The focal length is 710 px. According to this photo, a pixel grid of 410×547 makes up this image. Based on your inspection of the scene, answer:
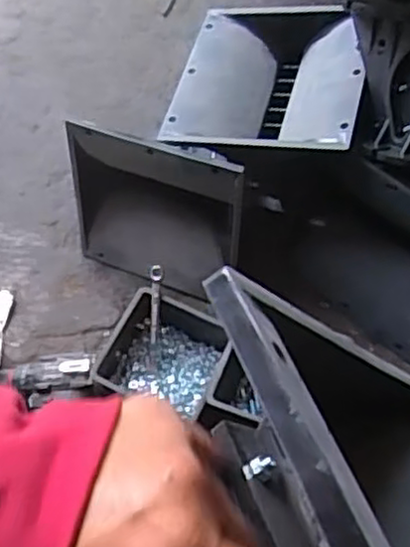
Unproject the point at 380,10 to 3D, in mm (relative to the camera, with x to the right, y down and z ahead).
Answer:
(195, -292, 792)

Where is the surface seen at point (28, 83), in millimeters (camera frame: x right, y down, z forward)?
(-302, -324, 1197)

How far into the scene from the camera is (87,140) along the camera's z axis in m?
0.882

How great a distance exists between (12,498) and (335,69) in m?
0.764

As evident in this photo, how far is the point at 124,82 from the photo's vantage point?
119.2 centimetres

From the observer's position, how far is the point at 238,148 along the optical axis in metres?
0.834

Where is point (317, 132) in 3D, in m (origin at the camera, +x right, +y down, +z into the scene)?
(0.130, -0.165, 0.832)

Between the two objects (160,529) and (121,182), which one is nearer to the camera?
(160,529)

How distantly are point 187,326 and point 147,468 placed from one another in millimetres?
603

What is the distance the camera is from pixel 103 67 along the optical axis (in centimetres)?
120.6

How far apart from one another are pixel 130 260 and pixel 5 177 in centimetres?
26.6

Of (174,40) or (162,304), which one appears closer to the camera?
(162,304)

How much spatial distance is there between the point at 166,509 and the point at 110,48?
1.143 metres

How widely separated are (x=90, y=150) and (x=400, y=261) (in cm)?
41.5

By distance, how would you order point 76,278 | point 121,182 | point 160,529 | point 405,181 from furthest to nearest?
point 76,278 > point 121,182 > point 405,181 > point 160,529

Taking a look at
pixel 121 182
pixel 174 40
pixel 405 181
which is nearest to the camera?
pixel 405 181

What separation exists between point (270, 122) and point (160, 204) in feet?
0.589

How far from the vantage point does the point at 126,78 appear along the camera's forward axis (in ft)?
3.944

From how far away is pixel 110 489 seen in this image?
0.231 metres

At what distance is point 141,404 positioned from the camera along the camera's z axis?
267 mm

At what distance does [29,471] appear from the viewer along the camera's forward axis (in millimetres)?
232

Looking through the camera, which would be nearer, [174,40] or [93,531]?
[93,531]

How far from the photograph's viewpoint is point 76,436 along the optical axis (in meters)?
0.244
